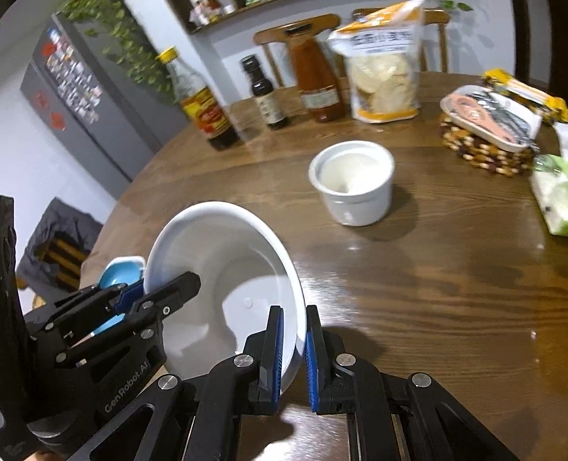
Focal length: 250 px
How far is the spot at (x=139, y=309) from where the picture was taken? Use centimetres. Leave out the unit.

11.7

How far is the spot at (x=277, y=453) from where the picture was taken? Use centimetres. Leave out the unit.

15.4

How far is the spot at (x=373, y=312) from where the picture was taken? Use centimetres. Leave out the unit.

20.8

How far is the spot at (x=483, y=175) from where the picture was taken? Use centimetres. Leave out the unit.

24.1

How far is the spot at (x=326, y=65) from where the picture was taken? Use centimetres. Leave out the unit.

33.7

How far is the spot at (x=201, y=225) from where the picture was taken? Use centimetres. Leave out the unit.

14.9

